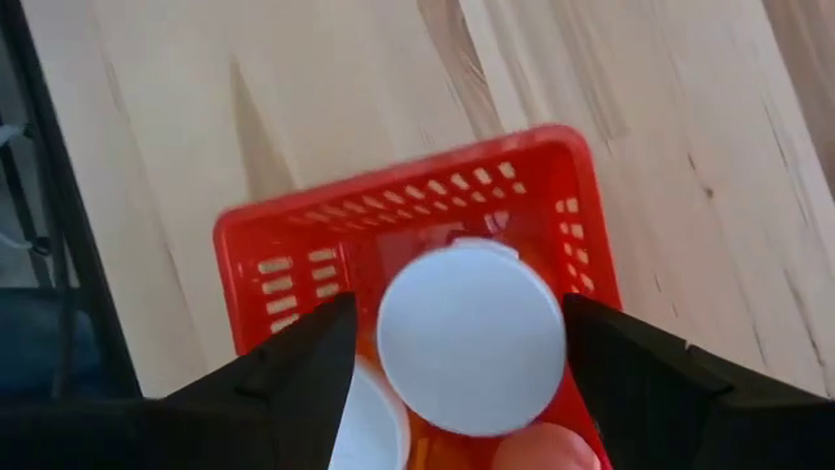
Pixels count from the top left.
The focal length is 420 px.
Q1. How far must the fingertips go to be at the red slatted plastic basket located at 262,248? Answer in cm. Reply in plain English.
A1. The gap is 8.3 centimeters.

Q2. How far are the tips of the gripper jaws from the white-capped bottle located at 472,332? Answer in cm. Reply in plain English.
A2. About 1.6 centimeters from the white-capped bottle located at 472,332.

